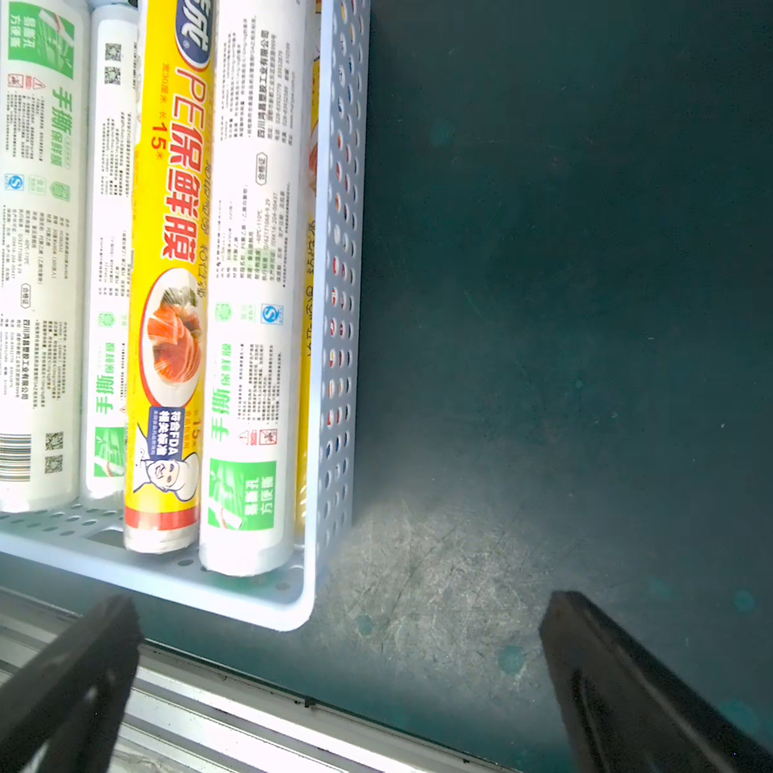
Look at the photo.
Measured only along the gripper's pointing direction, how far away from the fingertips is the basket at pixel x=270, y=600? 77 mm
To center the gripper on the basket at pixel x=270, y=600, go left or right? left
